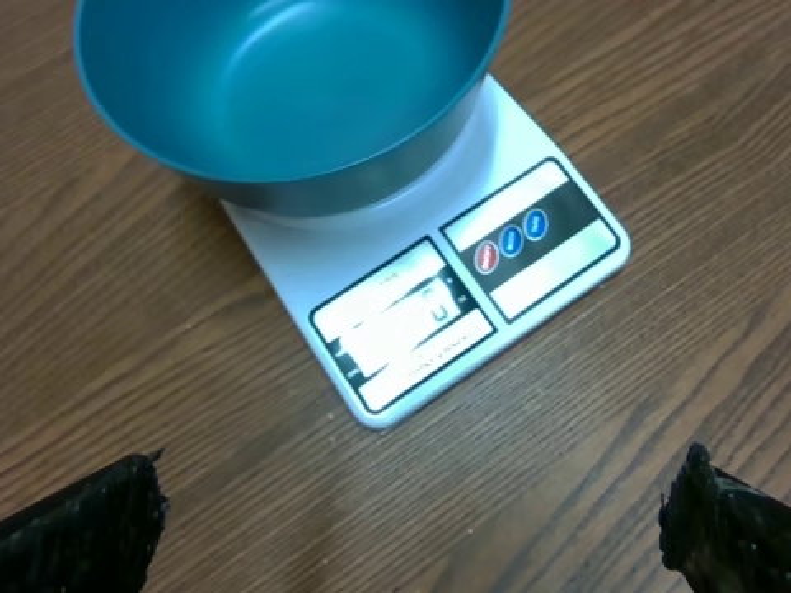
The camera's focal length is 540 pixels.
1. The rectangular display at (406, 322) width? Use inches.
2.6 in.
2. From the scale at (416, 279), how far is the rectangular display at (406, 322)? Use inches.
0.8 in.
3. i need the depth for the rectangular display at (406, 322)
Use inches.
9.6 in.
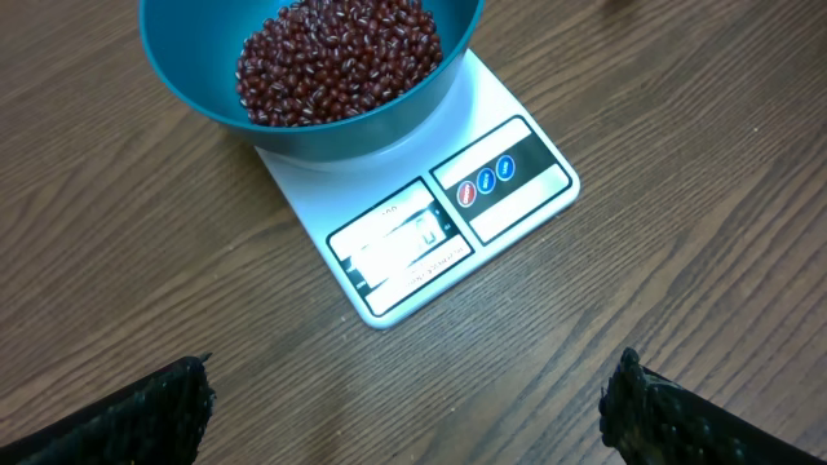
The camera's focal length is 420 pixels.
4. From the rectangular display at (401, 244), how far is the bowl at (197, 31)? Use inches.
6.5 in.
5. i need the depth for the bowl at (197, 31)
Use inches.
9.1 in.
